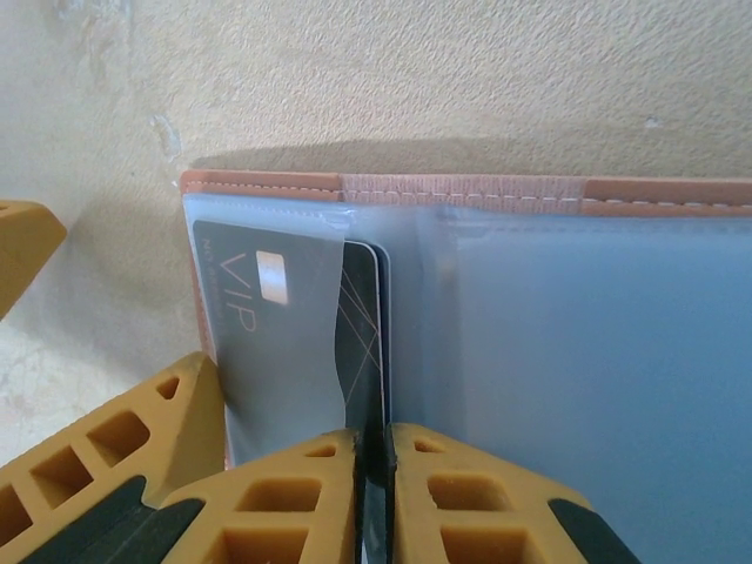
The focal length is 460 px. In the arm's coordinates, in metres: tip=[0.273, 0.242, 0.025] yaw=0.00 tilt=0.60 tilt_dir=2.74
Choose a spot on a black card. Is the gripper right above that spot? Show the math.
Black card: pixel (364, 329)
Spot straight below the gripper: (380, 442)
Gap right in the image ≈ -0.005 m
Gap up in the image ≈ 0.023 m
Image right, in the arm's axes = (cos(yaw), sin(yaw)) = (cos(0.00), sin(0.00)) = (1.000, 0.000)
Image up, in the arm's axes = (-sin(yaw), cos(yaw)) = (0.000, 1.000)
Move = gap right · image right + gap up · image up = -0.005 · (1.000, 0.000) + 0.023 · (0.000, 1.000) = (-0.005, 0.023) m
Goal = tip + move = (0.273, 0.242) + (-0.005, 0.023) = (0.268, 0.265) m
Distance to move = √((-0.005)² + 0.023²) = 0.024 m
Lined up (within 0.02 m)? 0.024 ≥ 0.02, so no
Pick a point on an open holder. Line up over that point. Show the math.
Open holder: pixel (658, 192)
Spot straight below the gripper: (380, 442)
Gap right in the image ≈ 0.042 m
Gap up in the image ≈ 0.051 m
Image right, in the arm's axes = (cos(yaw), sin(yaw)) = (cos(0.00), sin(0.00)) = (1.000, 0.000)
Image up, in the arm's axes = (-sin(yaw), cos(yaw)) = (0.000, 1.000)
Move = gap right · image right + gap up · image up = 0.042 · (1.000, 0.000) + 0.051 · (0.000, 1.000) = (0.042, 0.051) m
Goal = tip + move = (0.273, 0.242) + (0.042, 0.051) = (0.315, 0.293) m
Distance to move = √(0.042² + 0.051²) = 0.066 m
Lined up before the move (within 0.02 m)? 0.066 ≥ 0.02, so no
